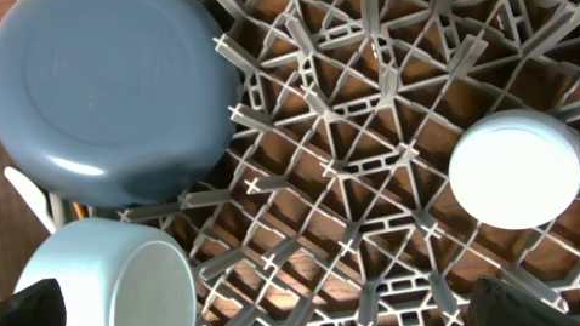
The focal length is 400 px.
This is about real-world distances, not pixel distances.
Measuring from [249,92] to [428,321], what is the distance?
0.804ft

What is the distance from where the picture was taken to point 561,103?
11.76 inches

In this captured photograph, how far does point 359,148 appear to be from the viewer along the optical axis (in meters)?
0.337

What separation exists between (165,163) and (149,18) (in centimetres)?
10.9

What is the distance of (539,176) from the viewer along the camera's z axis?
0.637 ft

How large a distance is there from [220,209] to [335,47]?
0.581 ft

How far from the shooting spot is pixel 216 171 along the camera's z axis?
36.7cm

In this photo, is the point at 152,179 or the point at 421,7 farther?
the point at 421,7

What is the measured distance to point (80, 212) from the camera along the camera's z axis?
0.316 metres

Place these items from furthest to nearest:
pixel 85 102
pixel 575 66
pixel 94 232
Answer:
pixel 575 66 > pixel 85 102 > pixel 94 232

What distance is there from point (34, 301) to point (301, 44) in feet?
0.904

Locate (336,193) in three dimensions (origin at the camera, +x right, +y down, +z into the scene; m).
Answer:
(0.040, 0.026, 0.341)

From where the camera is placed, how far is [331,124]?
34.3cm

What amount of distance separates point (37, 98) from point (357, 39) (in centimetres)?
25.2

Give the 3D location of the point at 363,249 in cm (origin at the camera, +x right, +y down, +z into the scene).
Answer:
(6.2, 7.3, 33.6)

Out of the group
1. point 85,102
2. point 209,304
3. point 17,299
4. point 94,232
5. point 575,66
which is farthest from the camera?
point 209,304

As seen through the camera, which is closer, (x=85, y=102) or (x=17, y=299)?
(x=17, y=299)

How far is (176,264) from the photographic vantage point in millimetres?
243

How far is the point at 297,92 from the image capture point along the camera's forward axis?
1.123 feet

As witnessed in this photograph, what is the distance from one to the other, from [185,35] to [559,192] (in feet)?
0.836

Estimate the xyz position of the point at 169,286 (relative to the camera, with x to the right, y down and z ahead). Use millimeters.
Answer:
(-73, 75, 233)

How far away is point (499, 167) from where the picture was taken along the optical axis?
0.660ft

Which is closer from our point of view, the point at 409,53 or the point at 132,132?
the point at 132,132
